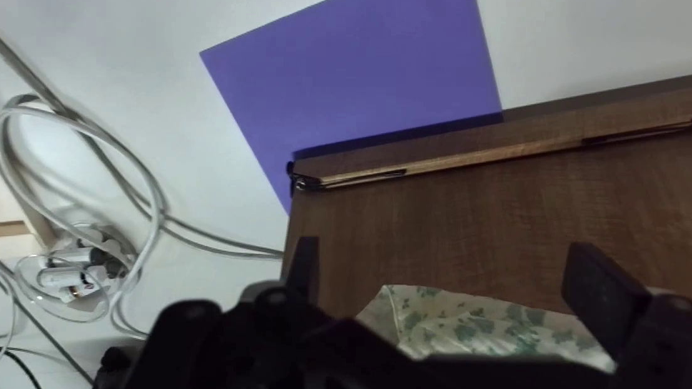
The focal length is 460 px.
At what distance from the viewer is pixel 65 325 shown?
0.741 m

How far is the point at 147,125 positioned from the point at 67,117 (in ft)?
0.299

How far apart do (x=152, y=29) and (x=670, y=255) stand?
483 mm

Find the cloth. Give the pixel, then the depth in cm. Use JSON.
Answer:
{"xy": [487, 326], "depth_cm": 31.2}

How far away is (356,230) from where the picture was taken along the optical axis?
0.424 m

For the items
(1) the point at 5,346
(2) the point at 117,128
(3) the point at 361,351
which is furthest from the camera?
(1) the point at 5,346

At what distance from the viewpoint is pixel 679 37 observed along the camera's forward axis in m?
0.379

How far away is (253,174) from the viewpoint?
0.523 meters

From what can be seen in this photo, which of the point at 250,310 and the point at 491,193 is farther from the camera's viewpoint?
the point at 491,193

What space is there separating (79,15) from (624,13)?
1.621 ft

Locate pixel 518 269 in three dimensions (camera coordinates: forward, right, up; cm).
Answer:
(35.3, 13.5, -5.9)

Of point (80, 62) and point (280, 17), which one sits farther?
point (80, 62)

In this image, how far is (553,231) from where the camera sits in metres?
0.362

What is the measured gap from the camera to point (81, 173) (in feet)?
1.838

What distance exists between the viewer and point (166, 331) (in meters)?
0.100

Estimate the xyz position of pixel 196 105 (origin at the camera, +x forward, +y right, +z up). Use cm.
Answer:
(48.6, -15.6, 9.3)

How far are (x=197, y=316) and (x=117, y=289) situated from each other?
605mm

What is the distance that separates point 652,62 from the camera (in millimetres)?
392
